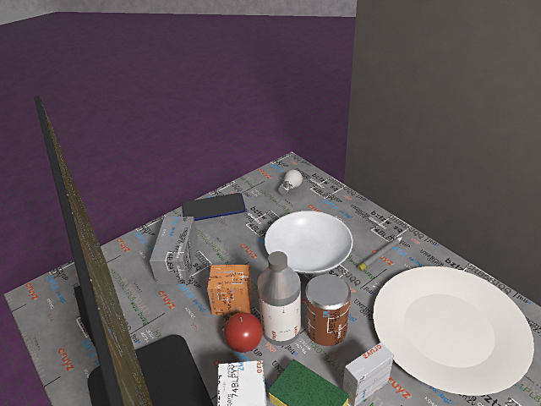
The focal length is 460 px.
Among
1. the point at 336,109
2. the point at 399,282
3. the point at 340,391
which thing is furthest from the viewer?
the point at 336,109

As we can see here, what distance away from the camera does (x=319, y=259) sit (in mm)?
943

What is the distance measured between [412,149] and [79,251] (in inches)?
39.82

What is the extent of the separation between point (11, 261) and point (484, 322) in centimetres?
175.9

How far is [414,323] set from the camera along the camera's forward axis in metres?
0.813

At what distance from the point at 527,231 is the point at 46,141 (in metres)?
1.015

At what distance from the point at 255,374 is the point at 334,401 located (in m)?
0.138

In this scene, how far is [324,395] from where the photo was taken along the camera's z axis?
0.686m

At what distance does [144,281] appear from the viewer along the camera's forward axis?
3.032ft

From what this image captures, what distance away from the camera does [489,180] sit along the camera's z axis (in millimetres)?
1079

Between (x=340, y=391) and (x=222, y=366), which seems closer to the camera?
(x=222, y=366)

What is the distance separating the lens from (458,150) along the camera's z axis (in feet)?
3.650

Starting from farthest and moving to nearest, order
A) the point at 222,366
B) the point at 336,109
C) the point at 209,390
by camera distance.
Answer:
the point at 336,109 → the point at 209,390 → the point at 222,366

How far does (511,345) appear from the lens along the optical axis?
0.762m

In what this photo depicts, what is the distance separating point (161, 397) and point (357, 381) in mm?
310

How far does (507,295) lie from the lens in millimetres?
855

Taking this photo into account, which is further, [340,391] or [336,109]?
[336,109]

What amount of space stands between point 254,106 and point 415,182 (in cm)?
166.0

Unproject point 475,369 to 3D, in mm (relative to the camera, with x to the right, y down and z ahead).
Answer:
(332, 269, 739)

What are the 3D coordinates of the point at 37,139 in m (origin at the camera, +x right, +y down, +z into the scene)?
(-1.315, -0.356, 2.571)

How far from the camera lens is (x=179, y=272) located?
2.920 ft

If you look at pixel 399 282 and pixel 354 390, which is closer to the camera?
pixel 354 390

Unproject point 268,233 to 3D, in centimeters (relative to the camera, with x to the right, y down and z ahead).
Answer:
(-0.4, 6.3, 95.8)
